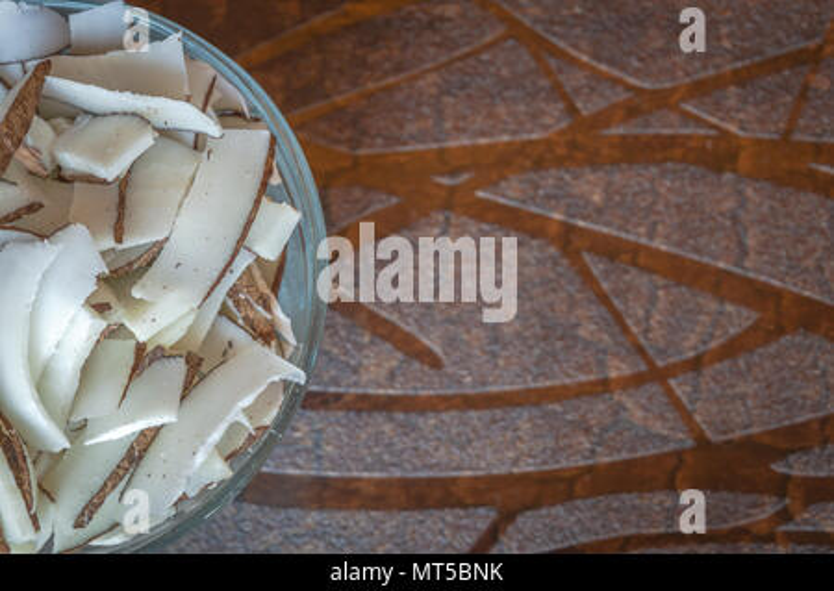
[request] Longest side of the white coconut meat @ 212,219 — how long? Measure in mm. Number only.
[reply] 60
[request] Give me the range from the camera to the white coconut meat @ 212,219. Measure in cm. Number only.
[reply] 45.5
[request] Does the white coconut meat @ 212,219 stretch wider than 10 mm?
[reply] Yep
